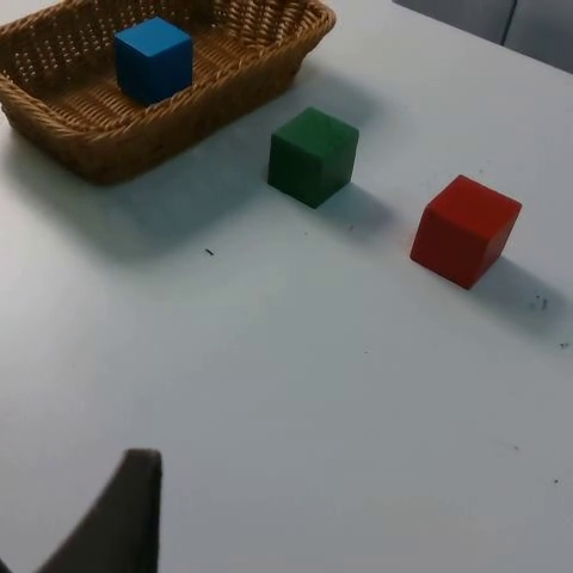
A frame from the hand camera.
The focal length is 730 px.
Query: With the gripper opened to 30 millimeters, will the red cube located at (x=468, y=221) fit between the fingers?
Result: No.
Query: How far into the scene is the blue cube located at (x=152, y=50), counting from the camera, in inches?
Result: Around 24.3 inches.
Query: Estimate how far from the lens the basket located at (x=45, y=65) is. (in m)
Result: Around 0.669 meters.
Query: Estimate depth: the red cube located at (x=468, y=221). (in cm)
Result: Around 49.8 centimeters.
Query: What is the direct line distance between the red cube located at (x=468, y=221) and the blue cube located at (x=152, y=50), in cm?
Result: Around 29.7 centimeters.
